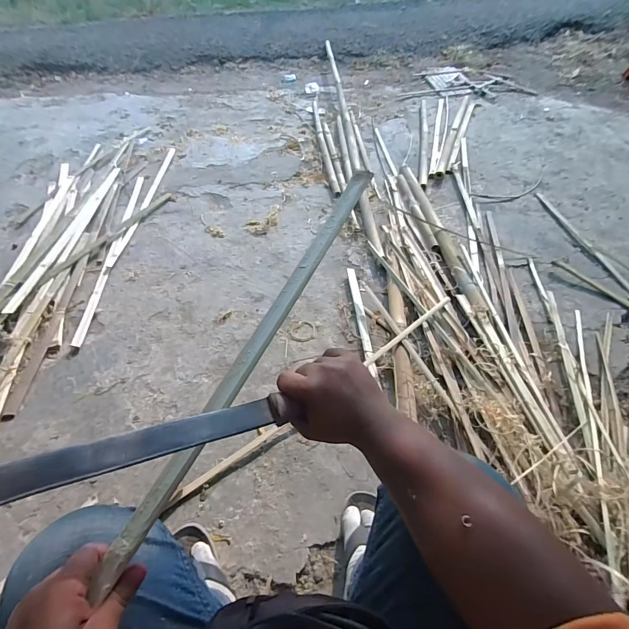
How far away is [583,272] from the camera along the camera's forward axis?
4.204 feet

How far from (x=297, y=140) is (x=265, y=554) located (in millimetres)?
1989

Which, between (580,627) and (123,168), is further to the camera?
(123,168)

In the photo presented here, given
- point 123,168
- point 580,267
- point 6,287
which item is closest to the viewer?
point 6,287

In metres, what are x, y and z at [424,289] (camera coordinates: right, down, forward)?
(0.345, -0.078, 1.143)

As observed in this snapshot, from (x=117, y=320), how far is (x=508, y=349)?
1175mm

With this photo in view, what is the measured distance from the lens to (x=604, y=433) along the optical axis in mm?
851

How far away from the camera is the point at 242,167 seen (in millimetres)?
1848

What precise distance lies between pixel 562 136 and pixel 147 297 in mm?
2452

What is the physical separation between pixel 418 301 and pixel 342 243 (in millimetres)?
424

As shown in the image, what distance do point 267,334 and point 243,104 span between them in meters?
2.652

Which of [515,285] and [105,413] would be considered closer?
[105,413]

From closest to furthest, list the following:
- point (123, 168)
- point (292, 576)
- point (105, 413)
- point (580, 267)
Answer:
point (292, 576)
point (105, 413)
point (580, 267)
point (123, 168)

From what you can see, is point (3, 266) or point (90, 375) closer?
point (90, 375)

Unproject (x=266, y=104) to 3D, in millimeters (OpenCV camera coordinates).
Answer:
(-336, -1462, 2542)

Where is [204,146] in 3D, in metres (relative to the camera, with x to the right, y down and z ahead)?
(-0.622, -0.956, 2.067)

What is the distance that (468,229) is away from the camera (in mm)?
1451

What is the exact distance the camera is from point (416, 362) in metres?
0.998

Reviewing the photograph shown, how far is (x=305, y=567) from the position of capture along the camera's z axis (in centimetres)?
73.4

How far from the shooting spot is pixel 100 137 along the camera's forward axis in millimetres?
2198

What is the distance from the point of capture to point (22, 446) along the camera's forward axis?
88.2 cm

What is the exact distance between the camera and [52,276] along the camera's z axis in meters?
1.251

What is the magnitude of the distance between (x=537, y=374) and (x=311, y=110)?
7.217ft
